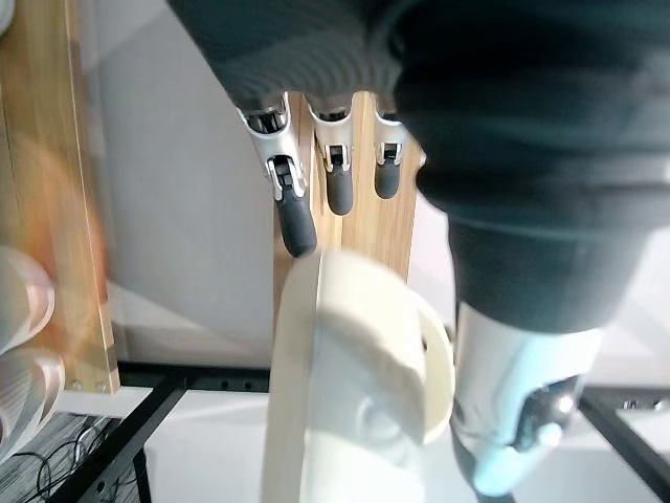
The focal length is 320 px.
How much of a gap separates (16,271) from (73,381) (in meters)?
0.15

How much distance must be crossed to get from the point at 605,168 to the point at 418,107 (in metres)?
0.03

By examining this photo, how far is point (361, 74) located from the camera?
7.2 cm

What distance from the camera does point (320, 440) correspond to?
100mm

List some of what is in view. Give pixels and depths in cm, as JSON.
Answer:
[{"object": "slipper", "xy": [357, 387], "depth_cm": 11.1}]

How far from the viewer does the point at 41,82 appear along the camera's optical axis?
275mm

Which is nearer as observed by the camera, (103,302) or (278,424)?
(278,424)

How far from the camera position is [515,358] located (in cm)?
7.1

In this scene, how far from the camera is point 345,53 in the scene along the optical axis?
0.216 feet

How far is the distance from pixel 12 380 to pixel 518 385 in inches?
17.29

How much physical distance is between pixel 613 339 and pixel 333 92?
0.53 meters

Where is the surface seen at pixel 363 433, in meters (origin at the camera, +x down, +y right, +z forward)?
(0.059, 0.006, 0.107)

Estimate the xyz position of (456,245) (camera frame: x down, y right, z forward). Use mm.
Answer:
(-3, 24, 69)

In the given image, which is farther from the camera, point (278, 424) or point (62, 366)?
point (62, 366)

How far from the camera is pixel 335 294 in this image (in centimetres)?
13.9

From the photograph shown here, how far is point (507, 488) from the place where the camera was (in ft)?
0.33

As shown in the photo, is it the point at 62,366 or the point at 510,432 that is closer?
the point at 510,432

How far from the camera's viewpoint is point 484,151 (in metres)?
0.05
